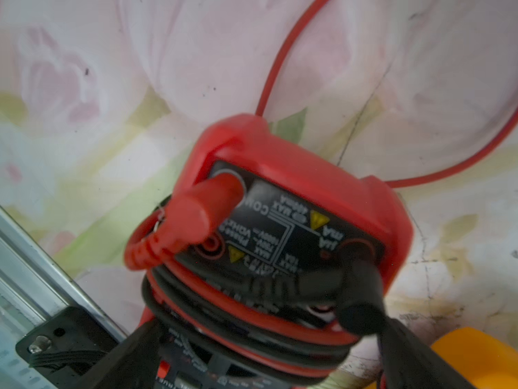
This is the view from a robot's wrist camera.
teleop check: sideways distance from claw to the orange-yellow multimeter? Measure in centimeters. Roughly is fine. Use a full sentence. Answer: Seen from the wrist camera, the orange-yellow multimeter is offset from the fingertips by 10 centimeters to the right.
